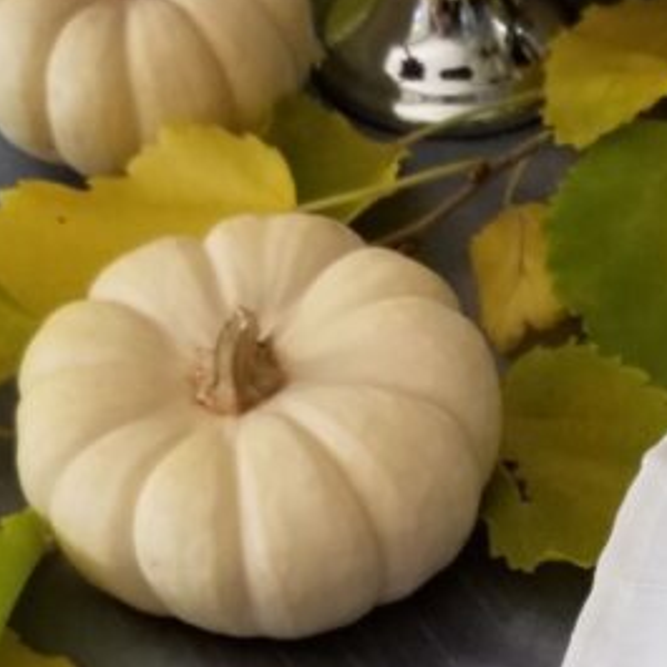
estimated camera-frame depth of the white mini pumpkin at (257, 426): 63.8 centimeters
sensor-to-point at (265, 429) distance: 63.7 centimeters
